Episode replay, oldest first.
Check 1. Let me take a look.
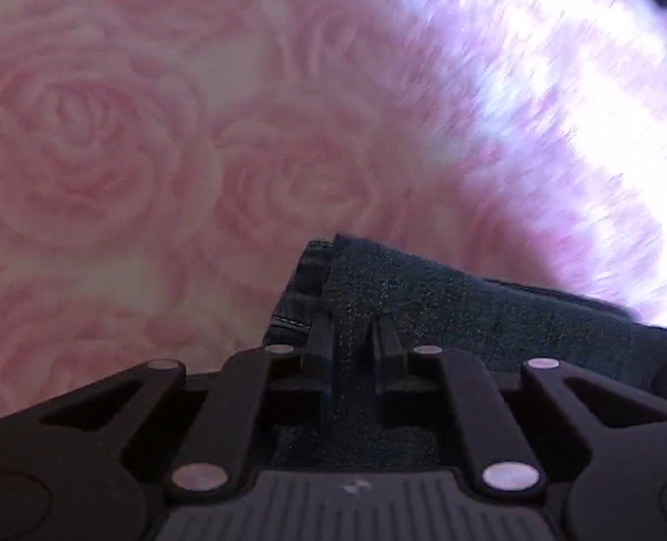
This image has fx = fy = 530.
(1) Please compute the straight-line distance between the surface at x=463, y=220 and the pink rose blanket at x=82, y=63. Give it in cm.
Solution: 20.5
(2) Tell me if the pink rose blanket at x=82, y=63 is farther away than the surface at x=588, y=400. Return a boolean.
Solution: True
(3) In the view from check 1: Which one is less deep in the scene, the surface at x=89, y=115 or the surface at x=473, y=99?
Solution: surface at x=89, y=115
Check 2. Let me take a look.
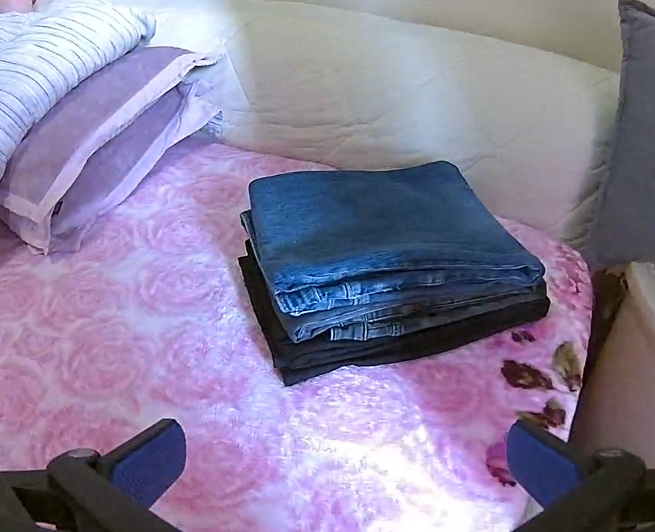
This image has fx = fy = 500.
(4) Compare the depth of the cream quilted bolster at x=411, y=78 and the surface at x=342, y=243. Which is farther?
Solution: cream quilted bolster at x=411, y=78
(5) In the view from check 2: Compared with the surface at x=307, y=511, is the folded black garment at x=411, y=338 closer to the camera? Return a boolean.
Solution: False
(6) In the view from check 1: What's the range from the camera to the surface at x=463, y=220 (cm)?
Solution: 26.5
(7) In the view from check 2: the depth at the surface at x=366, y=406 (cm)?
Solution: 50.2
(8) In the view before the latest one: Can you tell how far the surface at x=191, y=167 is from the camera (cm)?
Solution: 22.5
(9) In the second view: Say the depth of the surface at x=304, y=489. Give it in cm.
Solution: 43.3
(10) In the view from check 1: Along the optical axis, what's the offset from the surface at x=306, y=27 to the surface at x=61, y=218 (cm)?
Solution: -6.3
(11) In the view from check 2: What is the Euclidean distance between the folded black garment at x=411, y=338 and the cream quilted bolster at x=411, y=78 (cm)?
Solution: 41.4
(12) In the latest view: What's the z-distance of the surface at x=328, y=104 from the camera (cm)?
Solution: 77.5
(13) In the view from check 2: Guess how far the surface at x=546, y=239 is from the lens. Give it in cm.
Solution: 69.5
